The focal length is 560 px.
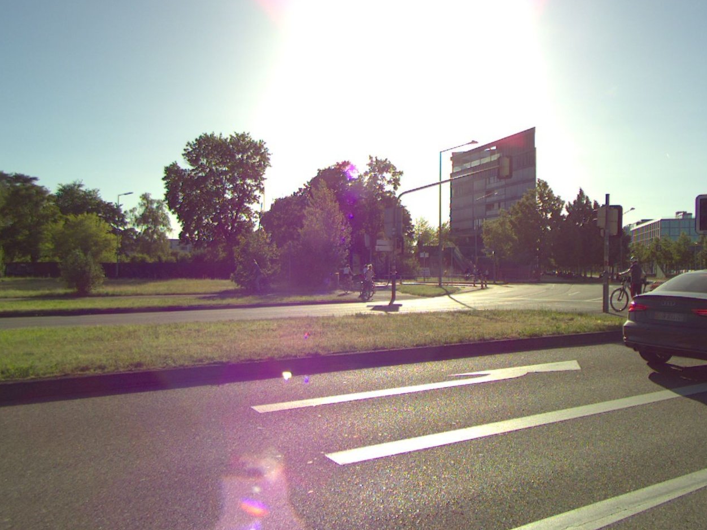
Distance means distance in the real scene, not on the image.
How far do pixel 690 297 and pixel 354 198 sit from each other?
65.7 meters

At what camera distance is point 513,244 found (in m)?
72.0

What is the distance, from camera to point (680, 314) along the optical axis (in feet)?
22.9

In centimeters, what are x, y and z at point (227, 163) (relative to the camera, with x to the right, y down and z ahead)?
(-1811, -1402, 7885)

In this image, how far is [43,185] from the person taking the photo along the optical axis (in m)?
76.6

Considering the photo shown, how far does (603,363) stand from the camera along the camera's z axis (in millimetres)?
7955

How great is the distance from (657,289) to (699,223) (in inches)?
367

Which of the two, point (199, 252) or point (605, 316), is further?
point (199, 252)

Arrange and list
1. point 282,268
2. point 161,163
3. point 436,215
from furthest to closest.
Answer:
point 161,163 > point 436,215 > point 282,268

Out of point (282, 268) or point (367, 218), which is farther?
point (367, 218)

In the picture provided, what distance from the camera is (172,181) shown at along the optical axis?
7464 centimetres

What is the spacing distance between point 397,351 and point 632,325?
311 centimetres

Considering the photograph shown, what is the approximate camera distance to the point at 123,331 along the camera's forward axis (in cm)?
915

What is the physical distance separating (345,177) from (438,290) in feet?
144

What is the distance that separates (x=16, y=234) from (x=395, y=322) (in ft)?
258

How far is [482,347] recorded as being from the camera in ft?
29.7

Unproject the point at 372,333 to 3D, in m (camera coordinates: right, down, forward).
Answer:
(0.30, 1.06, 9.00)

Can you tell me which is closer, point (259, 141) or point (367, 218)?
point (367, 218)

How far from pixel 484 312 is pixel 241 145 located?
219ft

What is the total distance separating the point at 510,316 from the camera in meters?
13.2

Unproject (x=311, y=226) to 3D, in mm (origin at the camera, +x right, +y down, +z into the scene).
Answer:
(-3123, -2752, 40672)

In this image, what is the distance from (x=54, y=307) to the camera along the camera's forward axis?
18176mm

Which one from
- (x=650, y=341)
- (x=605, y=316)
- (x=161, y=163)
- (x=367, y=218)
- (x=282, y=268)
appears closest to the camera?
(x=650, y=341)
